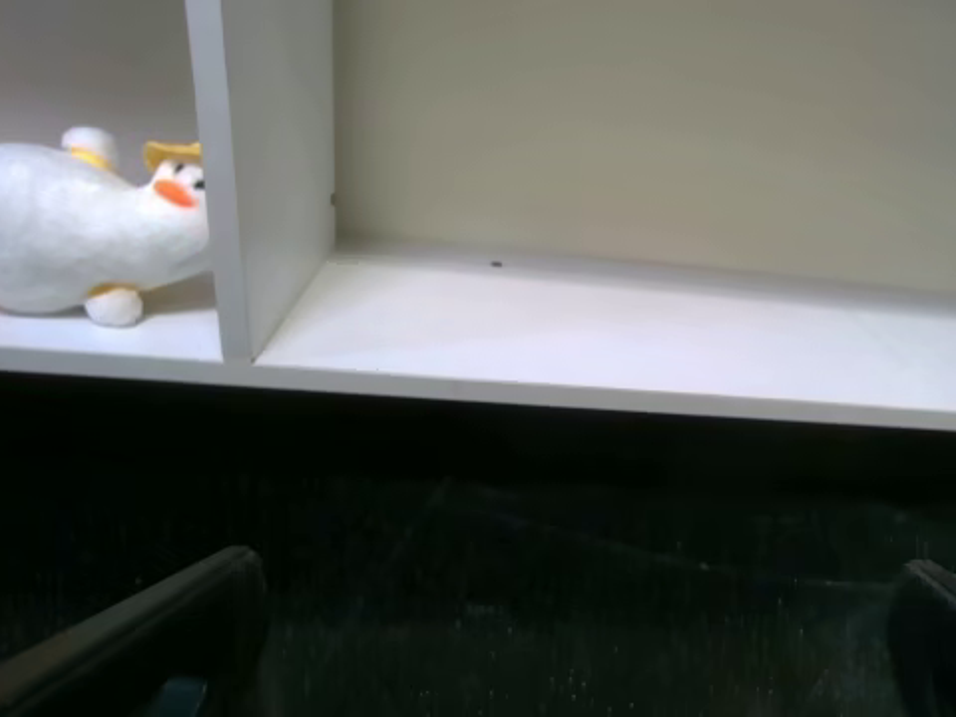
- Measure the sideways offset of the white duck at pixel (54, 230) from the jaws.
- Roughly 23.4 cm to the left for the white duck at pixel (54, 230).
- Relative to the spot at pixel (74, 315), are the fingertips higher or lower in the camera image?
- The fingertips are lower in the camera image.
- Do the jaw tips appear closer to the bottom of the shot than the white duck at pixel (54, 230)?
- Yes.
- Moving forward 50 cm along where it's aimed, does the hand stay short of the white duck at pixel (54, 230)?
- No
